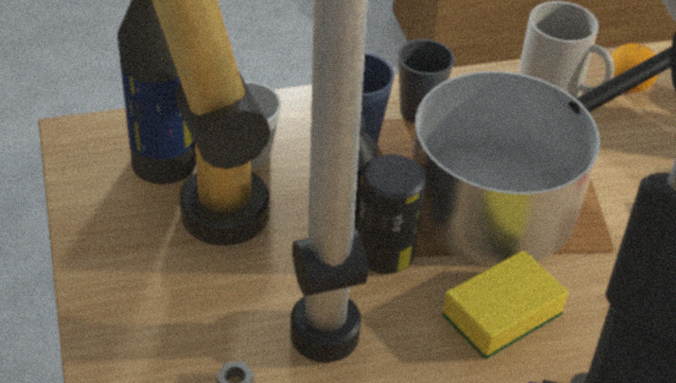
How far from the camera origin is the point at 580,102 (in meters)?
1.236

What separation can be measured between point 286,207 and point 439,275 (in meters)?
0.194

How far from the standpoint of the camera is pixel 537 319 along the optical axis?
1.134 meters

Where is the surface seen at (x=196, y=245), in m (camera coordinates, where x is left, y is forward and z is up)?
(0.155, 1.210, -0.059)

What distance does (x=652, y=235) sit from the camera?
54.6 cm

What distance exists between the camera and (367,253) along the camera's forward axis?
117.7cm

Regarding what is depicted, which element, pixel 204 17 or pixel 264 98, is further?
pixel 264 98

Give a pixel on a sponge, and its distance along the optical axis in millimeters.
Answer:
(504, 304), 1123 millimeters

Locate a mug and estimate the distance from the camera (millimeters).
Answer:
(560, 54), 1346 millimeters

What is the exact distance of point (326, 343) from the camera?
3.552 ft

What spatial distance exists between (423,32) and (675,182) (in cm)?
195.8

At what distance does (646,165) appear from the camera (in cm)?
133.7

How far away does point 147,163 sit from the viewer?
1.254m

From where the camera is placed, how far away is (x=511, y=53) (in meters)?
2.501

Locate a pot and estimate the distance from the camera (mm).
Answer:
(510, 154), 1333 mm

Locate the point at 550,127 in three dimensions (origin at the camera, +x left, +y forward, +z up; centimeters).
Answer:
(-24.7, 128.6, 7.4)

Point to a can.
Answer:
(390,212)

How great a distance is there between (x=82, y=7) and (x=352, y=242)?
1.803 metres

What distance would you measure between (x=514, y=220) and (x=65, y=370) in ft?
1.572
